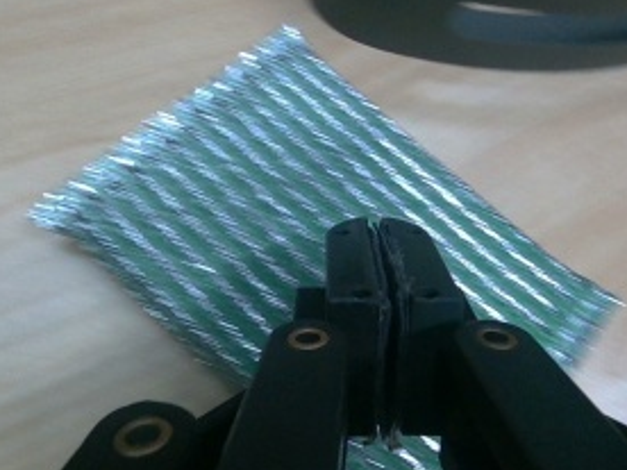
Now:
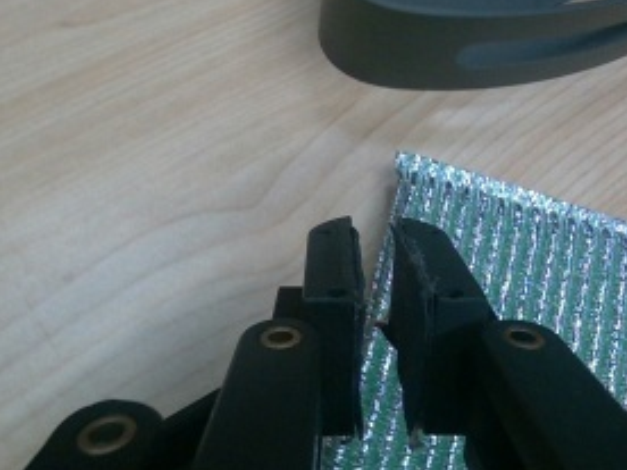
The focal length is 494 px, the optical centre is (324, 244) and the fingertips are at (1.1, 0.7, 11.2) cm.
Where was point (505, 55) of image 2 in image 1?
[505, 31]
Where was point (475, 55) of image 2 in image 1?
[471, 25]
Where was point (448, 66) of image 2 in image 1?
[438, 30]
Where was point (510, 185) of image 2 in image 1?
[486, 175]
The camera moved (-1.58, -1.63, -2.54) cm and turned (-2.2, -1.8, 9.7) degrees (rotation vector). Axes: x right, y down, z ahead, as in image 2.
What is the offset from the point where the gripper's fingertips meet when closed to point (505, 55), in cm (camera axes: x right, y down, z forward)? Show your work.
In image 1: (505, 31)
Lens distortion: small
Without the rotation = (505, 31) rotated by (2.2, 1.8, -9.7) degrees = (485, -24)
Disparity in y = -24 - 55 = -79 px
Pixels from centre = -24 - 244 = -268 px
Depth = (focal length * move down - pixels from centre * move ahead) / disparity = (494 * (-1.63) - (-268) * (-2.54)) / (-79) = (-805.22 - 680.72) / (-79) = -1485.94 / (-79) = 18.8 cm
Right of the camera = (x - centre x) * depth / focal length = (505 - 324) * 18.8 / 494 = 6.9 cm
Down from the camera = (y - centre y) * depth / focal length = (55 - 244) * 18.8 / 494 = -7.2 cm
Offset = (right, down, depth) - fingertips = (6.9, -7.2, 18.8) - (1.1, 0.7, 11.2) = (5.8, -7.9, 7.6) cm
Would closing now pinch that exact spot? no
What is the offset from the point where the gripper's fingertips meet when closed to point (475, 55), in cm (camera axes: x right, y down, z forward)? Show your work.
In image 1: (471, 25)
Lens distortion: small
Without the rotation = (471, 25) rotated by (2.2, 1.8, -9.7) degrees = (449, -24)
Disparity in y = -24 - 55 = -79 px
Pixels from centre = -24 - 244 = -268 px
Depth = (focal length * move down - pixels from centre * move ahead) / disparity = (494 * (-1.63) - (-268) * (-2.54)) / (-79) = (-805.22 - 680.72) / (-79) = -1485.94 / (-79) = 18.8 cm
Right of the camera = (x - centre x) * depth / focal length = (475 - 324) * 18.8 / 494 = 5.7 cm
Down from the camera = (y - centre y) * depth / focal length = (55 - 244) * 18.8 / 494 = -7.2 cm
Offset = (right, down, depth) - fingertips = (5.7, -7.2, 18.8) - (1.1, 0.7, 11.2) = (4.6, -7.9, 7.6) cm
Would closing now pinch that exact spot? no
